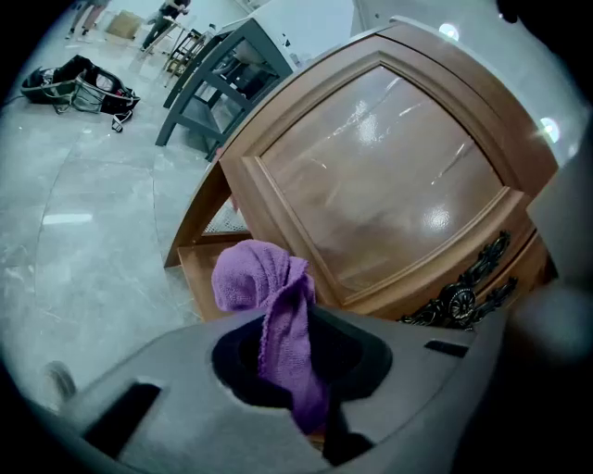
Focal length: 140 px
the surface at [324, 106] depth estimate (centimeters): 11.0
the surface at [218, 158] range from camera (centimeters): 16.8
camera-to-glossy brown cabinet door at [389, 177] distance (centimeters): 9.6
